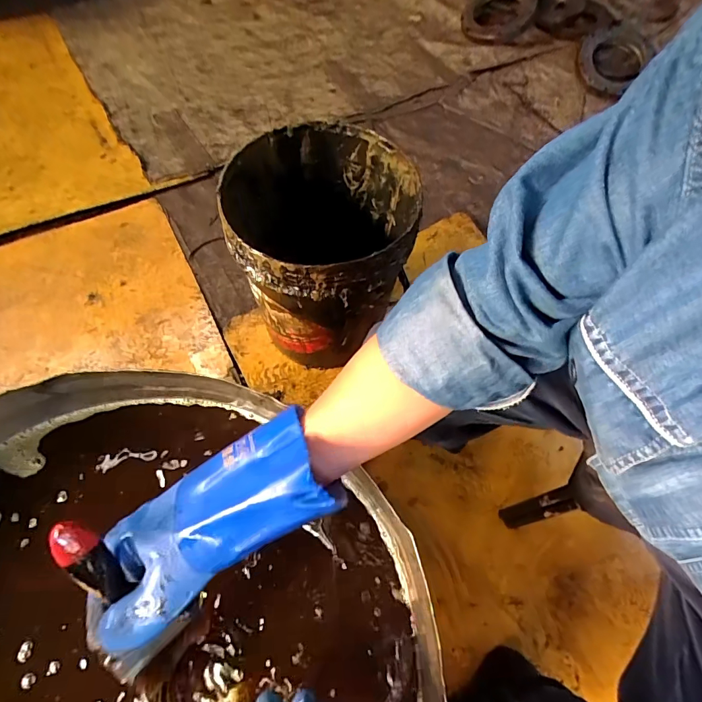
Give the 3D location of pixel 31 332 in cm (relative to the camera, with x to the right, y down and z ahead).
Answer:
(-66.6, -3.9, 87.3)

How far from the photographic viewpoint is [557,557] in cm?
70.3

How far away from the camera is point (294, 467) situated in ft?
0.942

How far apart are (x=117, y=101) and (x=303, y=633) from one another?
1.311 metres

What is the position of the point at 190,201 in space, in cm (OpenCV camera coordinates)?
(-37.4, -34.8, 97.5)

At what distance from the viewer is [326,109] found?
40.48 inches

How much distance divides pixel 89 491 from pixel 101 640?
0.194 m

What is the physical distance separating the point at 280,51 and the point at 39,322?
0.854 metres

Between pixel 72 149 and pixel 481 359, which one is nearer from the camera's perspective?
pixel 481 359

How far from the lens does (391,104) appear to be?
41.92 inches

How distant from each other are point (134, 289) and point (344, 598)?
0.777 m

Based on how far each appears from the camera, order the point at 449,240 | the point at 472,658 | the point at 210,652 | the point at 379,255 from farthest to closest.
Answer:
the point at 449,240 → the point at 472,658 → the point at 379,255 → the point at 210,652

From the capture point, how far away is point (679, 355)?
212 mm

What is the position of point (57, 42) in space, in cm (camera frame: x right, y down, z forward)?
(-92.5, -97.3, 132.1)

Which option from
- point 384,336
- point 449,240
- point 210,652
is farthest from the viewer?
point 449,240

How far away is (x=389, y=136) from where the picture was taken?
105.1 cm

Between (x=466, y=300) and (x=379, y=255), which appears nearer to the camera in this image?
(x=466, y=300)

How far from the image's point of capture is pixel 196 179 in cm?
96.4

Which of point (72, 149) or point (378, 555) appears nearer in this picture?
point (378, 555)

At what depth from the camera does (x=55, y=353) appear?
0.857m

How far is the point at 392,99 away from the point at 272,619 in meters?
1.133

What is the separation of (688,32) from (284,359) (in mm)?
726

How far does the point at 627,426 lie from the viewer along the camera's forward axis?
0.238m
